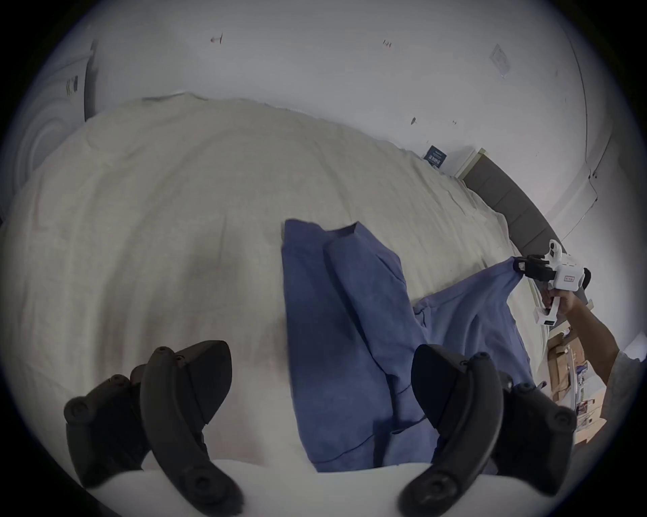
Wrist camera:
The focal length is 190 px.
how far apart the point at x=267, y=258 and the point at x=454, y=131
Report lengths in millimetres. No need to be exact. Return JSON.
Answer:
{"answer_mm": 1312}
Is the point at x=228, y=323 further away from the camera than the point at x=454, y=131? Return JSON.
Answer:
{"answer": false}
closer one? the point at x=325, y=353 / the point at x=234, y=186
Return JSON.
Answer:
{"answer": "point at x=325, y=353"}
